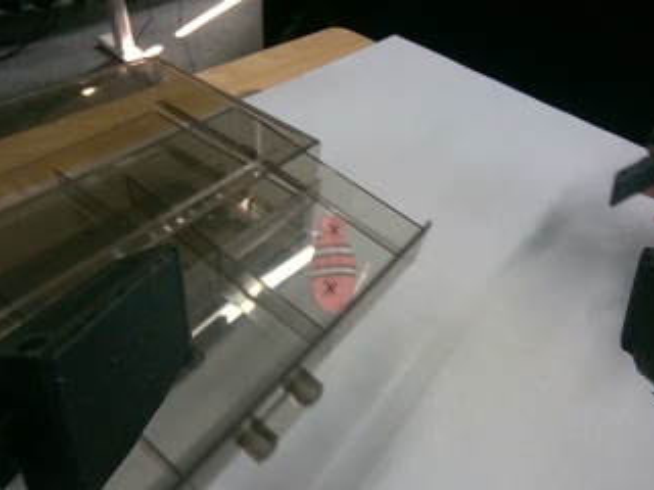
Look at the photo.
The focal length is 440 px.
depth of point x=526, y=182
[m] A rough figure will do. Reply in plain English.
Relative to the camera, point x=526, y=182 sits at a depth of 0.41 m.
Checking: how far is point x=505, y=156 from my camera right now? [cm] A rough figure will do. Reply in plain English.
Point x=505, y=156 is at a depth of 44 cm.
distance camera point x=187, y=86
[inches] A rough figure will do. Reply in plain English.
Point x=187, y=86 sits 11 in from the camera.
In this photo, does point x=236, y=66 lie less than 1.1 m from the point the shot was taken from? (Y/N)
Y
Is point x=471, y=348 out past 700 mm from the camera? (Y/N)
N
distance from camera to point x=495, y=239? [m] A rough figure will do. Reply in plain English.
The camera sees point x=495, y=239 at a depth of 0.35 m.
